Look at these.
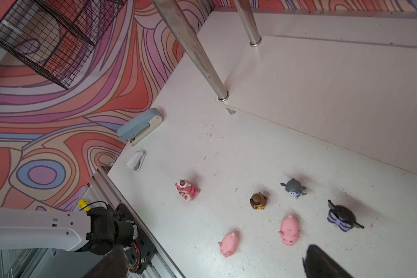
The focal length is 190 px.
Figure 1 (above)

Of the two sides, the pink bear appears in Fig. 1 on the right.
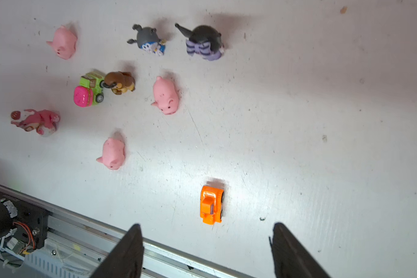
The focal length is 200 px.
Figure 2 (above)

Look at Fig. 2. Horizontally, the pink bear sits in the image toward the left.
